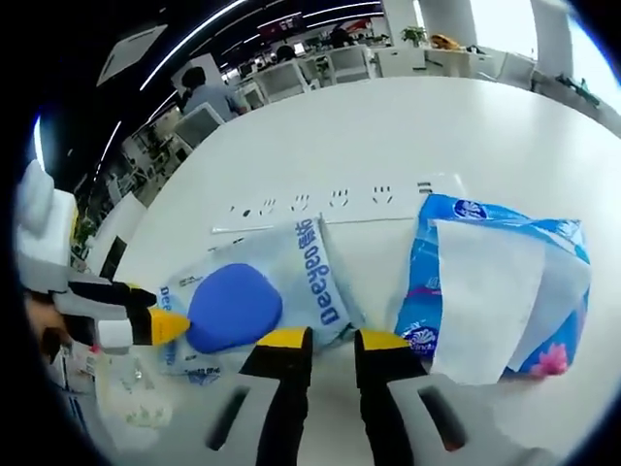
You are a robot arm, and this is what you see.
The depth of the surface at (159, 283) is 22.3 cm.
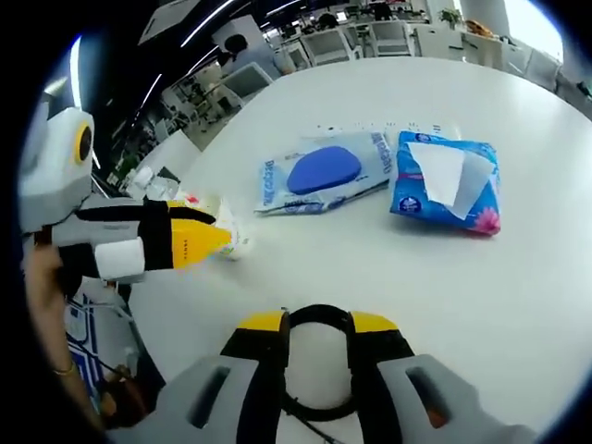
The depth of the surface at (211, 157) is 39.6 cm.
